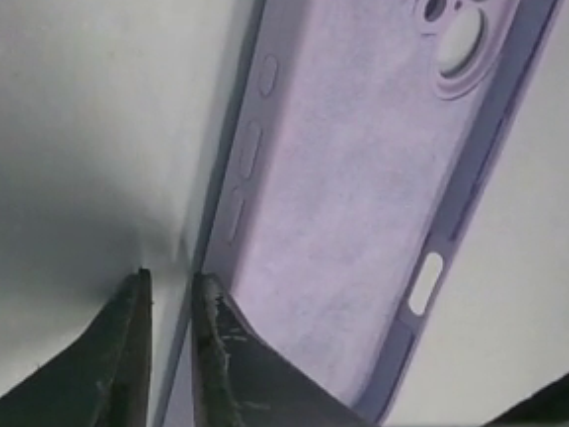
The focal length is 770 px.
The depth of the surface at (336, 172) exceeds that of the surface at (4, 386) by 24 mm.
The distance from the camera to the surface at (74, 234) is 130 mm.
The distance between the camera and the surface at (206, 14) comes out to 124 mm.
In this photo, of the surface at (273, 372) and the surface at (121, 315), the one closer to the camera is the surface at (273, 372).
The actual distance between the surface at (305, 40) and the surface at (273, 372) is close to 59 mm.
